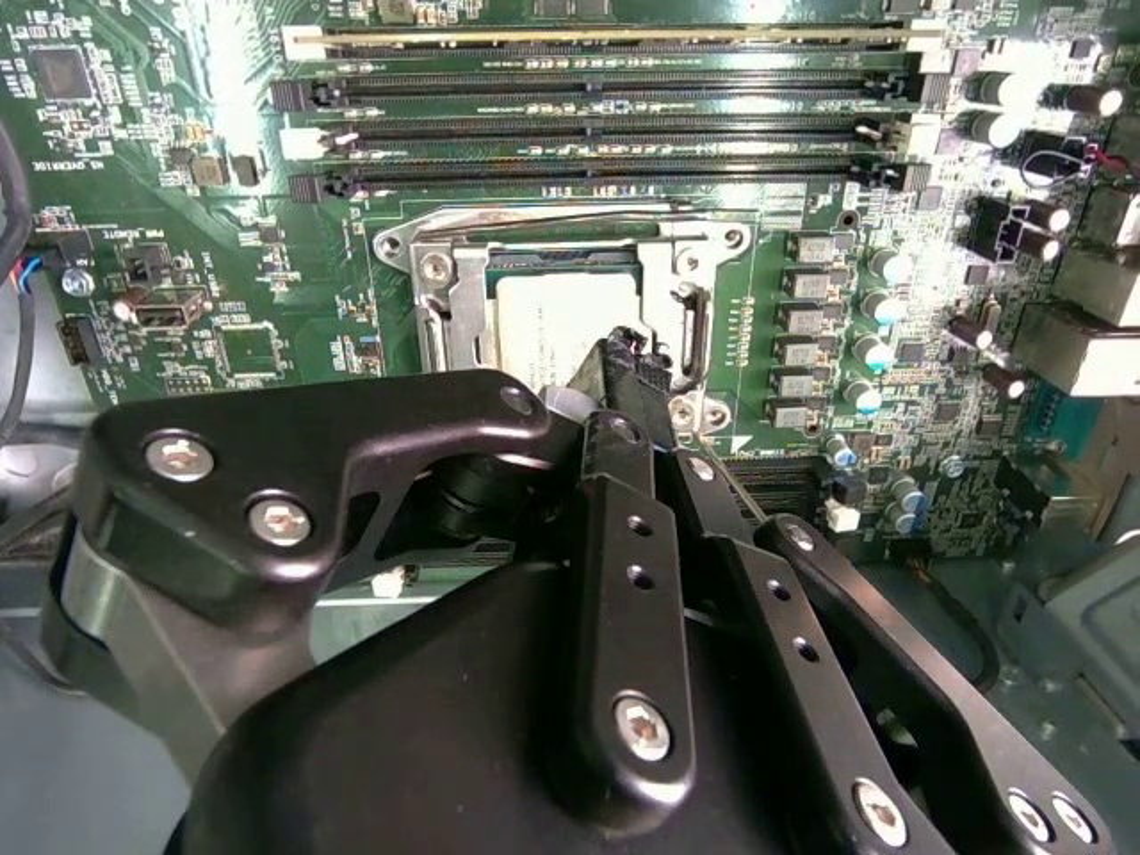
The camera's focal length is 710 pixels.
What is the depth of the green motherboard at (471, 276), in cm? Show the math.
Real size ≈ 28.3 cm
Opposite edges: (52, 276), (1051, 276)
Size in the image = 1051 − 52 = 999 px
Distance = focal length × real size ÷ size in the image = 710 × 28.3 ÷ 999 = 20.1 cm
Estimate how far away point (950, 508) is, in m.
0.243
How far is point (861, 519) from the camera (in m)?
0.244
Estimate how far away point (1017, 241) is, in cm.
18.8
